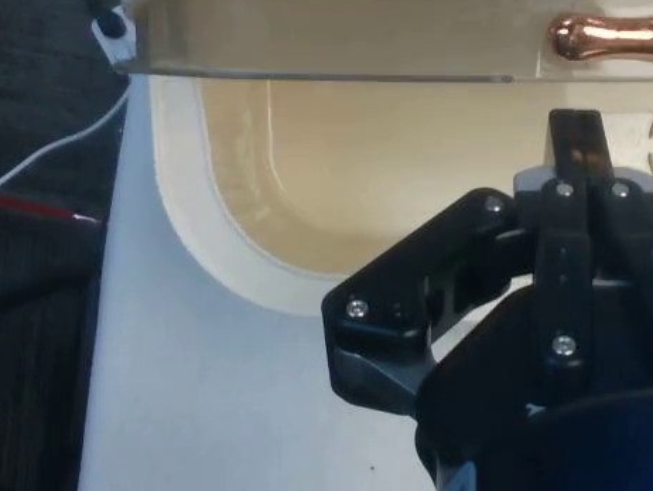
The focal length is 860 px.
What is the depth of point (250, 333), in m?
0.534
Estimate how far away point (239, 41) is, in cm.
26.6
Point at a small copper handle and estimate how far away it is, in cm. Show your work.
Pixel: (625, 36)
Endpoints: (628, 17), (628, 58)
Span in the image = 58 - 17 = 41 px
True span ≈ 1.2 cm
Depth = focal length · true span / span in the image = 860 · 1.2 / 41 = 25.2 cm
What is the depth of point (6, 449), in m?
1.274
